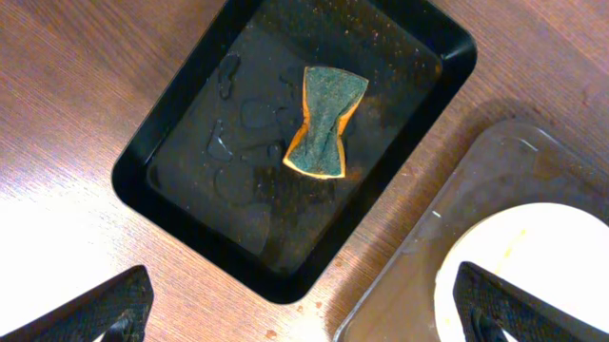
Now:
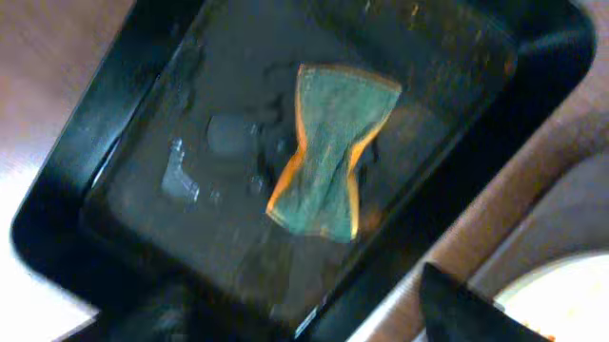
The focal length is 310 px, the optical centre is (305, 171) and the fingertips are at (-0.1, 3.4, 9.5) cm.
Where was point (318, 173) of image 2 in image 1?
[317, 133]
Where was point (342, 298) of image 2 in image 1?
[335, 230]
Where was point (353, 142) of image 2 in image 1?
[340, 113]
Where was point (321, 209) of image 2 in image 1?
[320, 157]
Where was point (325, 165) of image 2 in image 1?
[322, 128]
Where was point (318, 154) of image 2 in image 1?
[317, 121]
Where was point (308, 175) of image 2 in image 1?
[311, 135]
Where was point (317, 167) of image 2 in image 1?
[317, 130]
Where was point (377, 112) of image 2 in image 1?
[354, 94]
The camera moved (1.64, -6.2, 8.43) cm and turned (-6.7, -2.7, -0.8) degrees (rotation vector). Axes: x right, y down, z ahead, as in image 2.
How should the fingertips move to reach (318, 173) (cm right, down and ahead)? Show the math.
In image 1: (317, 133)
Lens distortion: small
Corrected for the turn = (317, 133) rotated by (6.7, 2.7, 0.8) degrees = (333, 96)
Parallax in y = 96 - 173 = -77 px
Pixels from centre = 96 - 171 = -75 px
Depth = (focal length * move down - pixels from centre * move ahead) / parallax = (310 * (-6.2) - (-75) * 8.43) / (-77) = (-1922 - (-632.25)) / (-77) = -1289.75 / (-77) = 16.8 cm
Right of the camera = (x - centre x) * depth / focal length = (318 - 305) * 16.8 / 310 = 0.7 cm
Down from the camera = (y - centre y) * depth / focal length = (173 - 171) * 16.8 / 310 = 0.1 cm
From the fingertips = (right, down, depth) - fingertips = (0.7, 0.1, 16.8) - (-0.1, 3.4, 9.5) = (0.8, -3.3, 7.3) cm
If I closed now, would that point be between the fingertips? no
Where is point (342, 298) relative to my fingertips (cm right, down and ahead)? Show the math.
In image 1: (335, 230)
Lens distortion: small
Corrected for the turn = (335, 230) rotated by (6.7, 2.7, 0.8) degrees = (349, 194)
Parallax in y = 194 - 298 = -104 px
Pixels from centre = 194 - 171 = 23 px
Depth = (focal length * move down - pixels from centre * move ahead) / parallax = (310 * (-6.2) - 23 * 8.43) / (-104) = (-1922 - 193.89) / (-104) = -2115.89 / (-104) = 20.3 cm
Right of the camera = (x - centre x) * depth / focal length = (342 - 305) * 20.3 / 310 = 2.4 cm
Down from the camera = (y - centre y) * depth / focal length = (298 - 171) * 20.3 / 310 = 8.3 cm
From the fingertips = (right, down, depth) - fingertips = (2.4, 8.3, 20.3) - (-0.1, 3.4, 9.5) = (2.5, 4.9, 10.8) cm
If I closed now, would that point be between the fingertips? no
